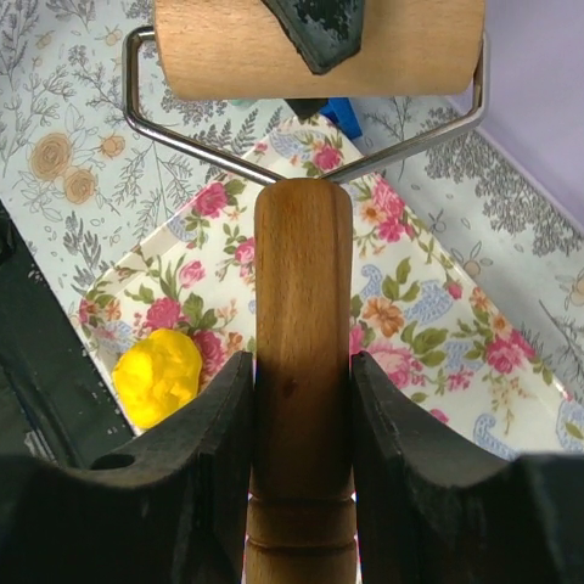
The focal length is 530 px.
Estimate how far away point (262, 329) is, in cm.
13.8
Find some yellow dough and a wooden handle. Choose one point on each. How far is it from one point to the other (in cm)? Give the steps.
Yellow dough: at (158, 365), depth ~ 29.8 cm
Wooden handle: at (302, 552), depth ~ 12.5 cm
Gap across the image ~ 8.5 cm
Depth gap = 29.8 - 12.5 = 17.3 cm
Total distance = sqrt(gap across the image**2 + depth gap**2) = sqrt(8.5**2 + 17.3**2) = 19.3 cm
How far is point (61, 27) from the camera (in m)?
0.430
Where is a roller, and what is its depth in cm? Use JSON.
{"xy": [230, 60], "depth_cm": 14.9}
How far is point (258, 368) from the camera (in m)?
0.137
